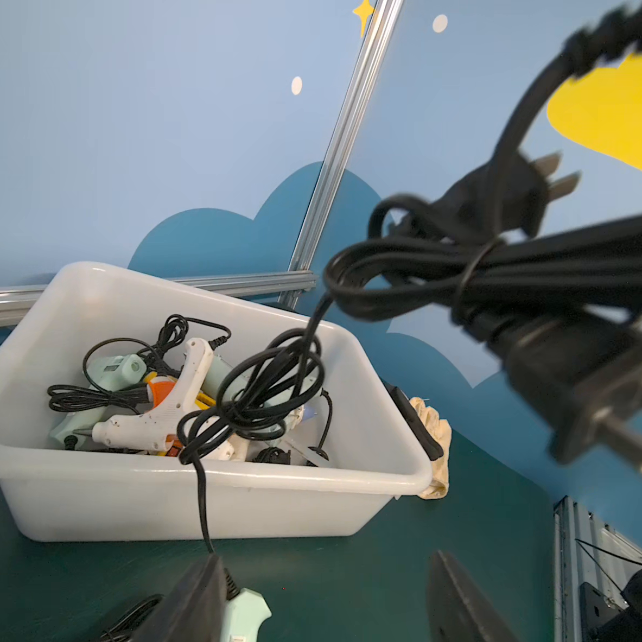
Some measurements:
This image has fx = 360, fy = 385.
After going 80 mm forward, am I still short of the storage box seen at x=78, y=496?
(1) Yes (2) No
1
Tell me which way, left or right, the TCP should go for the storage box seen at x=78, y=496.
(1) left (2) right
1
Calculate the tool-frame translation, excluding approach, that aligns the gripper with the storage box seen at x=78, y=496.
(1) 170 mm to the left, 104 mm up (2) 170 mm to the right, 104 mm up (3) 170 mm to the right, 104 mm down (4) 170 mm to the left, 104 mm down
4
